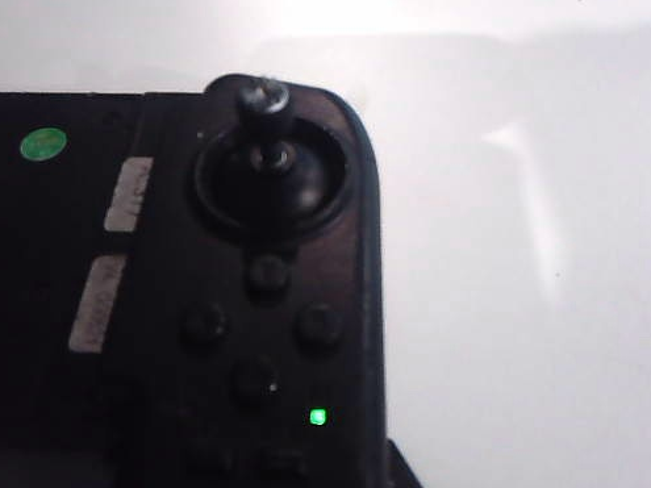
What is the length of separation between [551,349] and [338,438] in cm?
7.2

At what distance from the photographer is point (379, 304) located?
0.098m

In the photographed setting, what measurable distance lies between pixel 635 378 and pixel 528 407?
0.025 meters

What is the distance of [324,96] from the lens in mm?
122

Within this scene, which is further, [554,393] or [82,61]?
[82,61]

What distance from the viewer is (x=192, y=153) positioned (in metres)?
0.115

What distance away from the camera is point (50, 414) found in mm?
99

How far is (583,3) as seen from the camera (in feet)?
0.622

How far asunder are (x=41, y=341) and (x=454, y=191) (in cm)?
10.3

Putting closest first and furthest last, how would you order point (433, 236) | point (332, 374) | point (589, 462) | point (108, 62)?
point (332, 374)
point (589, 462)
point (433, 236)
point (108, 62)

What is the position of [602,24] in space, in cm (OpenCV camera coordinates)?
(8.6, -6.8, 18.5)

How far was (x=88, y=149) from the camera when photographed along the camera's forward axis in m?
0.130

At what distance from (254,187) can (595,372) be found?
8.6 centimetres

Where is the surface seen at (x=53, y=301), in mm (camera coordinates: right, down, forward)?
(-50, 11, 110)

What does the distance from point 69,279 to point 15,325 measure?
12 millimetres

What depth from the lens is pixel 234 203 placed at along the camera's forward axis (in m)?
0.105

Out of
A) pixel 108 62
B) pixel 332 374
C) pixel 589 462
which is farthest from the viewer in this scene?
pixel 108 62

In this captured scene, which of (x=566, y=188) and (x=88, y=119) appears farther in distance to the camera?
(x=566, y=188)

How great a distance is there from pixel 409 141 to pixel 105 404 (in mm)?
104

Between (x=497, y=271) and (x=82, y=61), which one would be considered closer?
(x=497, y=271)

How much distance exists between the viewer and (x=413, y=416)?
0.427 feet

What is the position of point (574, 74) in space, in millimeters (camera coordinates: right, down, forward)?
(73, -50, 175)

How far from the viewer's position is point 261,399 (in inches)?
3.43
